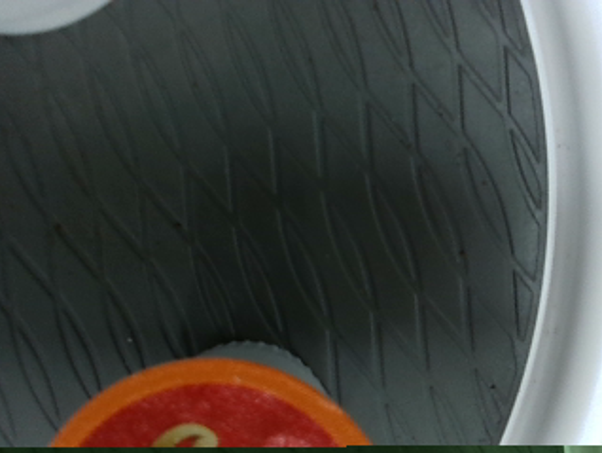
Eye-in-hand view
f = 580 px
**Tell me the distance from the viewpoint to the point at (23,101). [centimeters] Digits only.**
11.9

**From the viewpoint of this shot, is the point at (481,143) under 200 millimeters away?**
Yes.

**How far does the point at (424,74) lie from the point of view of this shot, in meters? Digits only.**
0.119

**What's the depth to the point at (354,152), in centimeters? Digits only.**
11.9

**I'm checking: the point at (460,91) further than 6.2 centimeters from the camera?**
Yes.

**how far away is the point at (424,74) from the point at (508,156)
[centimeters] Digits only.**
2.4

